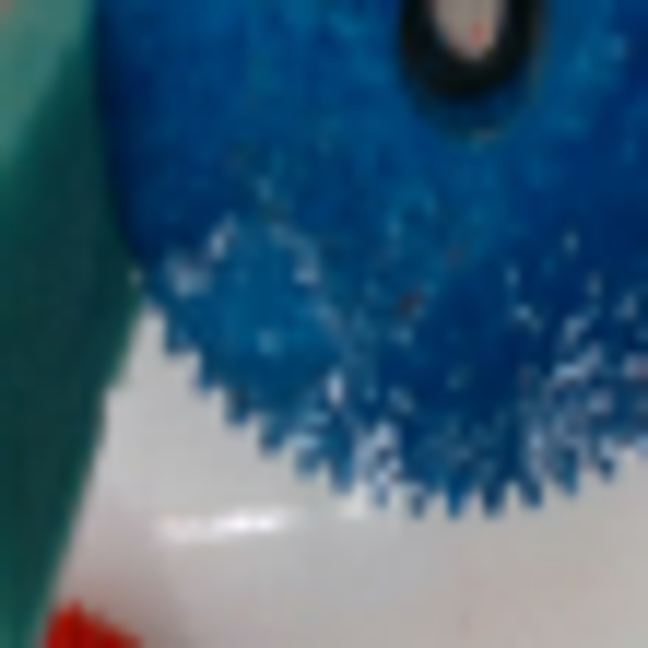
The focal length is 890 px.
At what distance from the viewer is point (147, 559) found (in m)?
0.355

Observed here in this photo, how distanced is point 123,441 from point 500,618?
0.166 m

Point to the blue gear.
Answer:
(441, 147)

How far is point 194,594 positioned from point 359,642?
71mm

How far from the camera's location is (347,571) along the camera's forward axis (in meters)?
0.344

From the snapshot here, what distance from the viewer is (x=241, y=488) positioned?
34.0cm

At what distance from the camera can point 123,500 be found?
350mm

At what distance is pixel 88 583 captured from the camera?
1.193 ft

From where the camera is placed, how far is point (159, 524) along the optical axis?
35.0 cm

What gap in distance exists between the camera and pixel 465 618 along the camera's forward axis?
0.344 meters

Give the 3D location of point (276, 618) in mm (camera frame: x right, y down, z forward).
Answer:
(-20, 123, 358)

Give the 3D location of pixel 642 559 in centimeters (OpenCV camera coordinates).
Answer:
(12.4, 9.4, 32.7)

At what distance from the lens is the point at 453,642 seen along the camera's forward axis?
35.0 centimetres

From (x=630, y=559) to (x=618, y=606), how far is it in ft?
0.078
